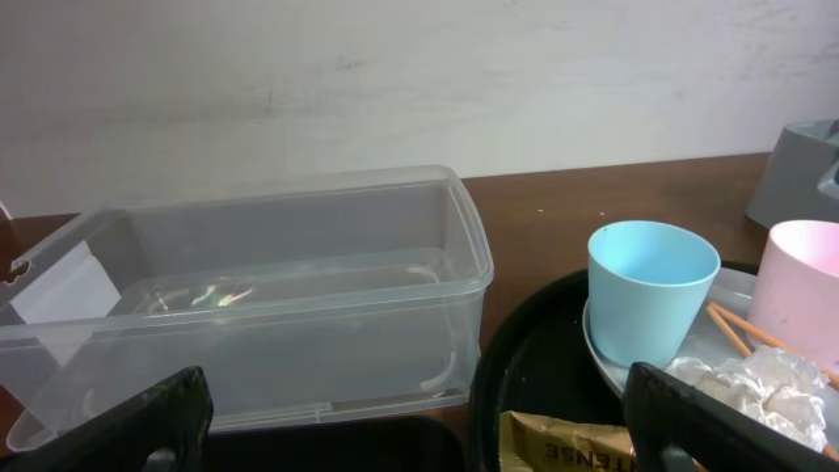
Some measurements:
To move the white tissue seen at (764, 384) toward the middle of the image, do I slide it right or left?
left
Which has less clearance from the photo's bottom edge, the white tissue seen at (764, 384) or the pink cup seen at (793, 312)?
the white tissue
